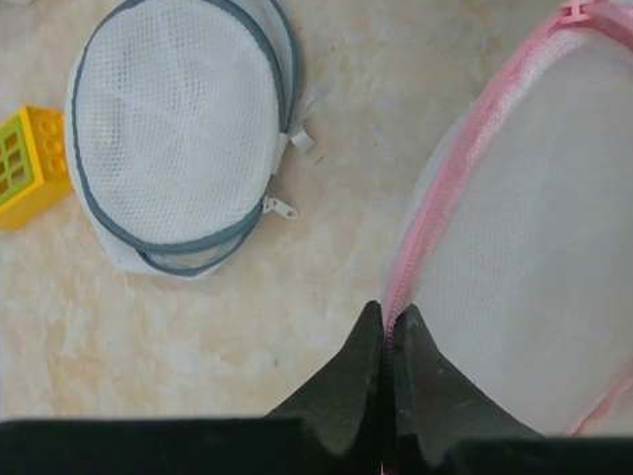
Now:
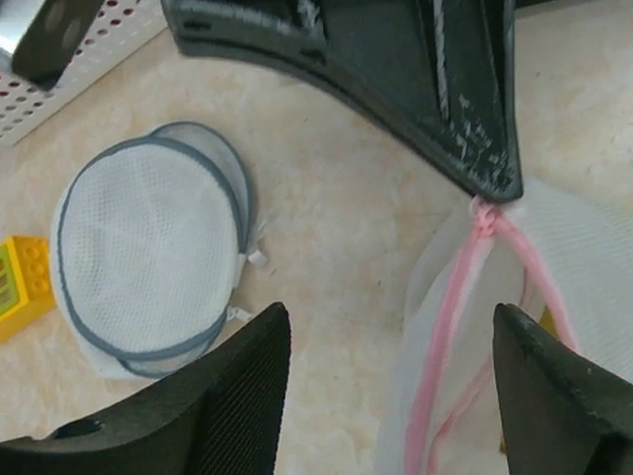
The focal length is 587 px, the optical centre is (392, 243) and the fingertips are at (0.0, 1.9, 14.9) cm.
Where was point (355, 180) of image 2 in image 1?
[426, 47]
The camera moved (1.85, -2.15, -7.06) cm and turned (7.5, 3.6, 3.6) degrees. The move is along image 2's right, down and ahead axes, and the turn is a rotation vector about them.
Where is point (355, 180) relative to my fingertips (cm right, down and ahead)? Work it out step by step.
Same point in image 1: (426, 47)
Lens distortion: small
Without the rotation = (426, 47) rotated by (-7.5, -3.6, -3.6) degrees = (379, 129)
Shift in y = 129 - 180 = -51 px
Pixels from centre = 129 - 243 = -114 px
Depth = (focal length * move down - pixels from centre * move ahead) / shift = (587 * (-2.15) - (-114) * (-7.06)) / (-51) = (-1262.05 - 804.84) / (-51) = -2066.89 / (-51) = 40.5 cm
Right of the camera = (x - centre x) * depth / focal length = (355 - 392) * 40.5 / 587 = -2.6 cm
Down from the camera = (y - centre y) * depth / focal length = (180 - 243) * 40.5 / 587 = -4.3 cm
From the fingertips = (right, down, depth) - fingertips = (-2.6, -4.3, 40.5) - (0.0, 1.9, 14.9) = (-2.6, -6.2, 25.6) cm
Would the fingertips close on that exact spot? no
